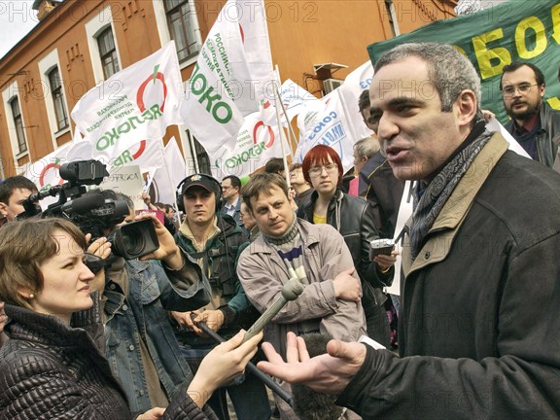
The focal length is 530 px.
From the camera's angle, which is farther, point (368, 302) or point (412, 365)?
point (368, 302)

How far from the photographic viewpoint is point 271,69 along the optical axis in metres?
5.67

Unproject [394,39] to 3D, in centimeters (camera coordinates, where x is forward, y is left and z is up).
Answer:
(462, -99, 148)

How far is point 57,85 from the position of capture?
18.0 metres

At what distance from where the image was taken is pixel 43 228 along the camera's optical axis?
1.84m

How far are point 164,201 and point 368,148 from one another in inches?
157

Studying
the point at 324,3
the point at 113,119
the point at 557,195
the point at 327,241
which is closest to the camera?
the point at 557,195

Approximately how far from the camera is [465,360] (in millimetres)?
1210

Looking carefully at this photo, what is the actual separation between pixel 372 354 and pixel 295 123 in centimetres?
1086

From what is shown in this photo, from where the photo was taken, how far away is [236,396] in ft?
10.6

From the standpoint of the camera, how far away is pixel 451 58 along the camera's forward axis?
147cm

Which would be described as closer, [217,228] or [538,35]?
[217,228]

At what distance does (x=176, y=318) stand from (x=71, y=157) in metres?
5.59

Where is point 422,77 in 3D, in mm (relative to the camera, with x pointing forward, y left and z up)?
(1424, -380, 354)

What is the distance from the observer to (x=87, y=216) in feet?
6.78

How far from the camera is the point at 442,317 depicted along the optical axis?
1.33 metres

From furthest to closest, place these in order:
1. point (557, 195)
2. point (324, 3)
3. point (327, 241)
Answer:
point (324, 3), point (327, 241), point (557, 195)

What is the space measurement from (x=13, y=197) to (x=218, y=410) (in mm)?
2546

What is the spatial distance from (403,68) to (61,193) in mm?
1516

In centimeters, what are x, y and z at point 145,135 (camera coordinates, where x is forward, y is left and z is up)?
(667, 168, 93)

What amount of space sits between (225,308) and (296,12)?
11294 mm

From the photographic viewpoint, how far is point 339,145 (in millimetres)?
6801

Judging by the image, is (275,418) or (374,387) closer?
(374,387)
